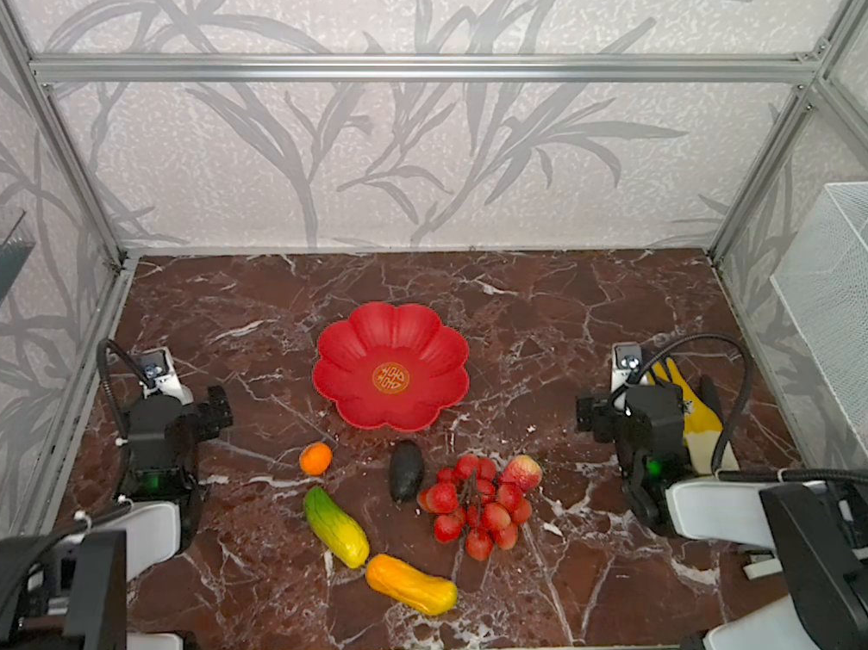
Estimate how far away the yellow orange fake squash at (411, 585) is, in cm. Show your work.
Actual span ≈ 12.4 cm
Edges: (365, 567), (457, 603)
Span in pixels = √((457 - 365)² + (603 - 567)²) = 99 px
Focal length ≈ 630 px
Depth = focal length · actual span / span in pixels = 630 · 12.4 / 99 = 78.9 cm
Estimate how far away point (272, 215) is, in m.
1.22
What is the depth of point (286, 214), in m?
1.22
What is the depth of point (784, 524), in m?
0.49
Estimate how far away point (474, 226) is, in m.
1.24
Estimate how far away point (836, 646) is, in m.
0.46
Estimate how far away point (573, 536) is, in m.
0.89
